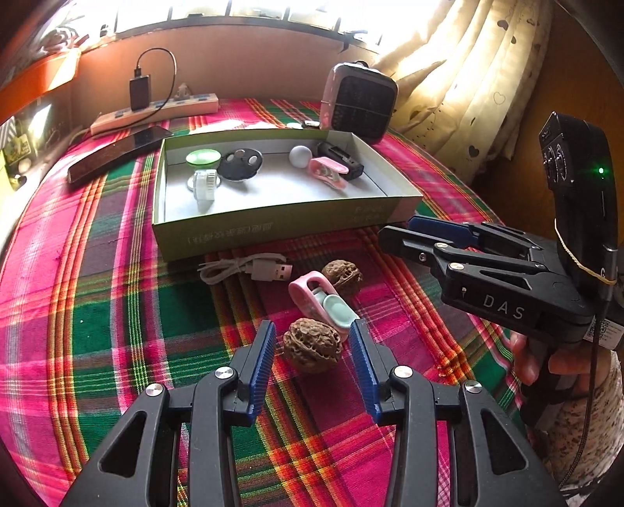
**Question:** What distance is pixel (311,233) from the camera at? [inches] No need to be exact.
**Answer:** 8 inches.

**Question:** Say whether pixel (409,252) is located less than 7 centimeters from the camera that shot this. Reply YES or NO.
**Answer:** NO.

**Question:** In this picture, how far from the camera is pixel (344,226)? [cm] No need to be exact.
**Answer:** 20 centimeters.

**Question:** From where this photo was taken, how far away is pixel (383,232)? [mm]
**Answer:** 153 millimeters.

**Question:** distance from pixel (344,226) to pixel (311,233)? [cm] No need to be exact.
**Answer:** 3 centimeters.

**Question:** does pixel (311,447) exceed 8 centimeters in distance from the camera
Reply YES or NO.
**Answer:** YES.

